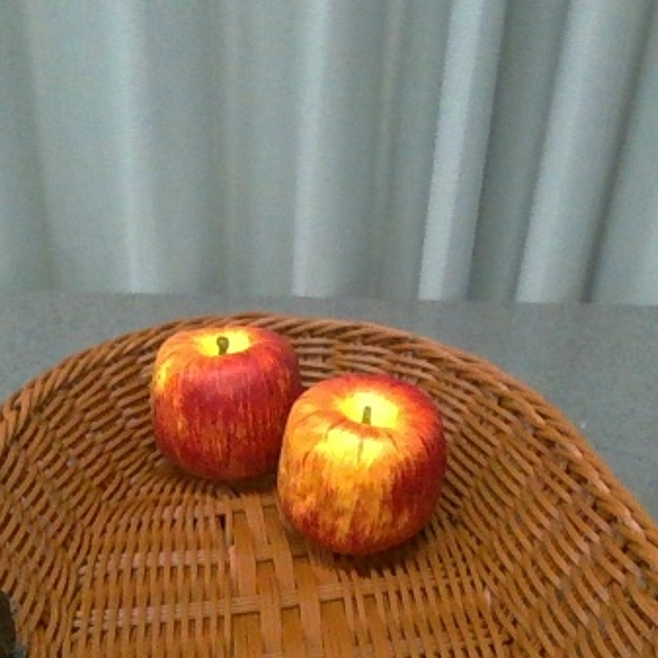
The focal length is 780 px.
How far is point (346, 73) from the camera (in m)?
0.560
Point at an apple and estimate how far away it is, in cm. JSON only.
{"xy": [362, 469], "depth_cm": 28.5}
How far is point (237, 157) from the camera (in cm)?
62.2
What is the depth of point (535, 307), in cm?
62.5
